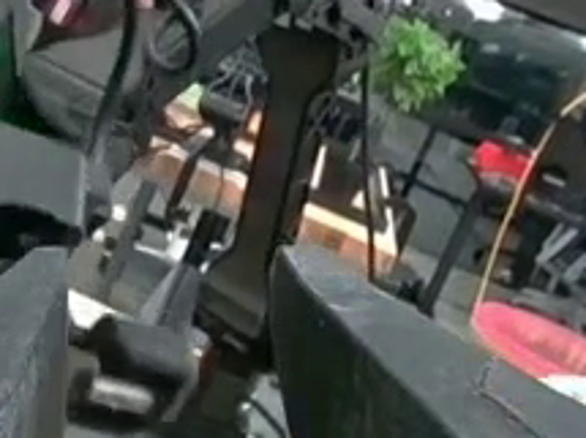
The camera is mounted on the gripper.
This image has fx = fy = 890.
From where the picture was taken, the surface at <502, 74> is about 172.2 in away.
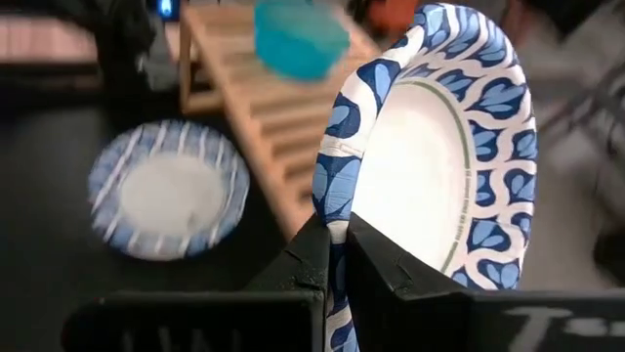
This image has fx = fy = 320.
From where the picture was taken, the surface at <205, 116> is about 21.5 in away.
